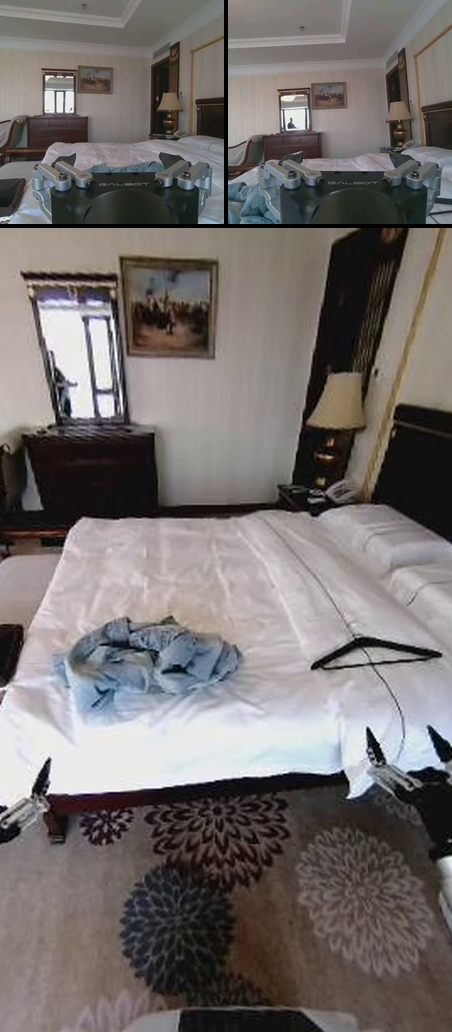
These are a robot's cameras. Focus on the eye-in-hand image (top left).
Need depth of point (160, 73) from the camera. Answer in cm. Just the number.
424.1
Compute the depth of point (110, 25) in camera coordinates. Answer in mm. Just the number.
3169
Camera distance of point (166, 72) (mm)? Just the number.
4092
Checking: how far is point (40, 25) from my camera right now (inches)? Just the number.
122.9
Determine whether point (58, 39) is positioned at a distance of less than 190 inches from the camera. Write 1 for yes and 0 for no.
1
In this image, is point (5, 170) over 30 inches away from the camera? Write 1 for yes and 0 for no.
1
